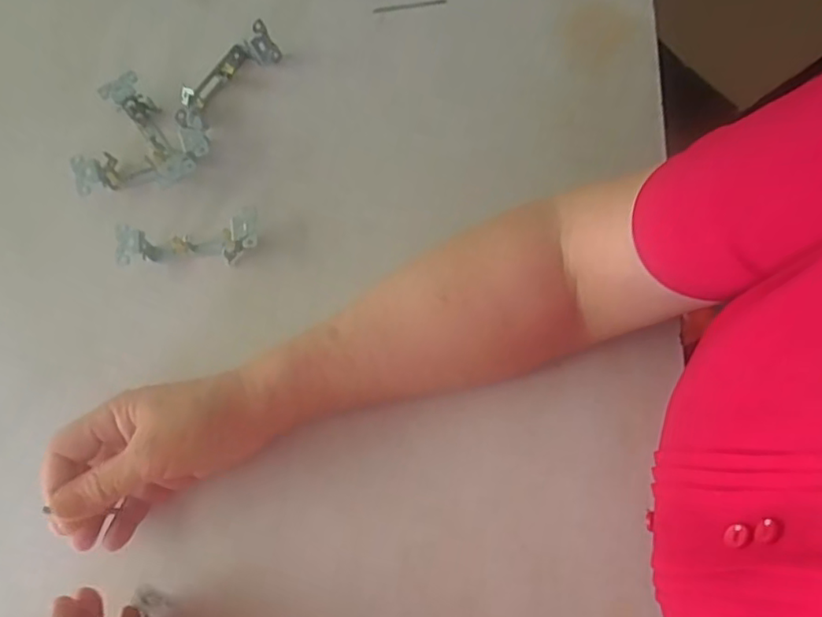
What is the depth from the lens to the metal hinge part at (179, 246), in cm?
43.6
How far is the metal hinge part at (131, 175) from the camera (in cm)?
45.1
